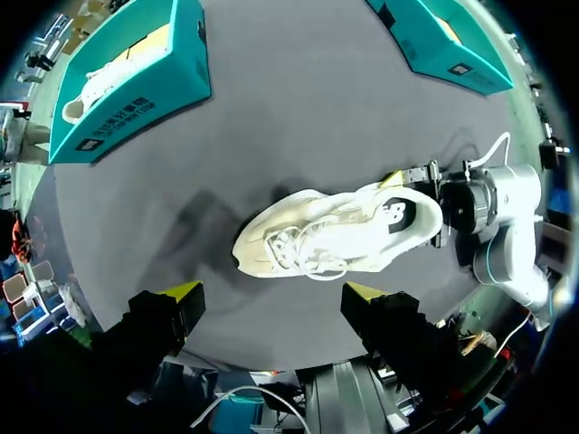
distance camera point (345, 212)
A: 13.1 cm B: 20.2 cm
B
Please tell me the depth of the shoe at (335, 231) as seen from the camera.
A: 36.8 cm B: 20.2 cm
B
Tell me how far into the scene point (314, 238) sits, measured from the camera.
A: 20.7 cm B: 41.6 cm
A
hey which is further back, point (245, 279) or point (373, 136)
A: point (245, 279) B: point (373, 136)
A
